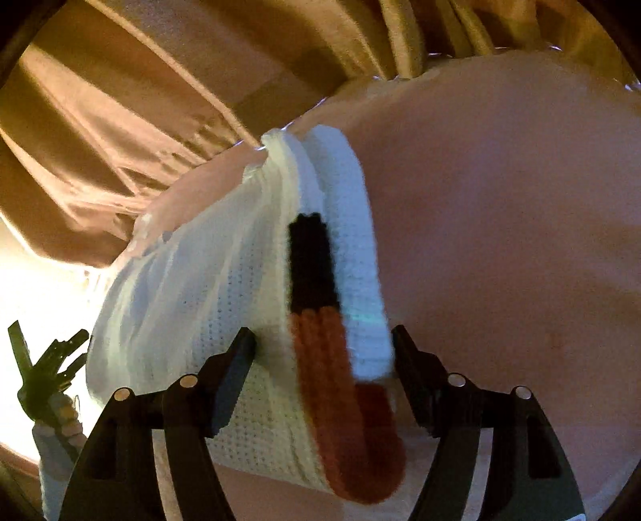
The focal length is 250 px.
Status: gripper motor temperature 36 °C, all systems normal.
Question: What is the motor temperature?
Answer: The gripper motor temperature is 36 °C.

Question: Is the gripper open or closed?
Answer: It's open.

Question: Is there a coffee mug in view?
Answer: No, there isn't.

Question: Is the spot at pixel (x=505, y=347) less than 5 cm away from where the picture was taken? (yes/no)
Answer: No

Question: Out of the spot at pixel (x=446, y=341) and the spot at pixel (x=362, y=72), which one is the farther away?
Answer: The spot at pixel (x=362, y=72)

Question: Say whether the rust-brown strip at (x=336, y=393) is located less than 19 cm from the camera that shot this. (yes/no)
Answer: Yes

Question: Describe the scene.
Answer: A folded white knit item with a black and rust-brown stripe lies on a pinkish-tan cloth surface, with shiny golden-brown fabric draped behind it. Two black gripper fingers reach in from the bottom of the view. Another dark gripper-like tool is visible at the left edge, near a bright area.

